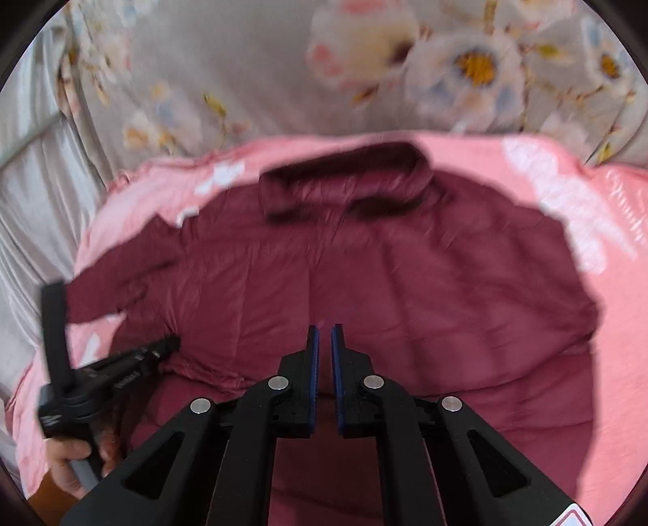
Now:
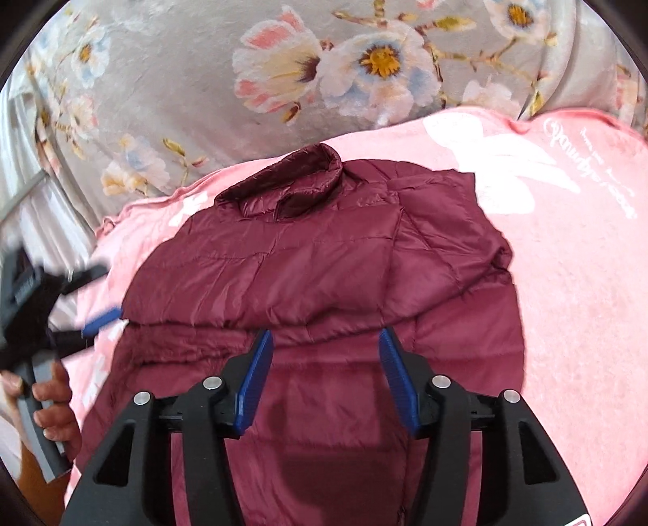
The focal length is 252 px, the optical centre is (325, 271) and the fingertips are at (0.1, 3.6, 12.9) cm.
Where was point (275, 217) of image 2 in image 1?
[343, 212]
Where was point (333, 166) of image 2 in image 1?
[424, 171]
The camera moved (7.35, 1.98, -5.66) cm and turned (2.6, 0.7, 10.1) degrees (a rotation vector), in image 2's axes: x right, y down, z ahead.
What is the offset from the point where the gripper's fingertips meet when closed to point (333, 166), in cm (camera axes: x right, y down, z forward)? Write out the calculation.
In image 1: (424, 171)
Lens distortion: too large to triangulate
Estimated depth ≈ 31.1 cm
Right of the camera ≈ 1.1 cm
Down from the camera ≈ -13.8 cm
From the fingertips = (right, down, depth) - fingertips = (1.1, -13.8, 31.1) - (0.1, 3.6, 12.9) = (1.0, -17.4, 18.2) cm
If I closed now, would that point be between the fingertips? no
